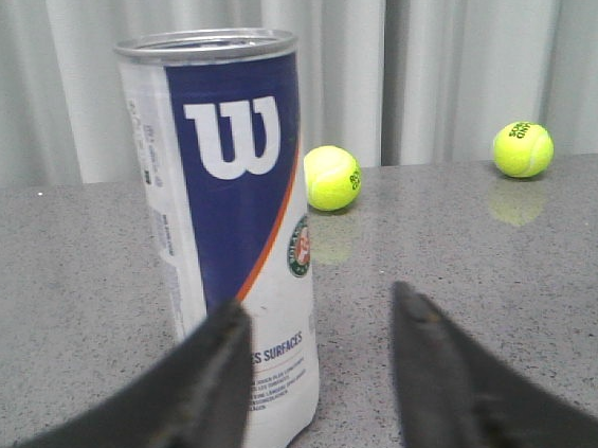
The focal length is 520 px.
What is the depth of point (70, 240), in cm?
50.9
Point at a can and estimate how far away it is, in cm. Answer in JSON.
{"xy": [214, 101], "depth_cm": 18.9}
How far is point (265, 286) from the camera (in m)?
0.231
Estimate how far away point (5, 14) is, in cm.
58.2
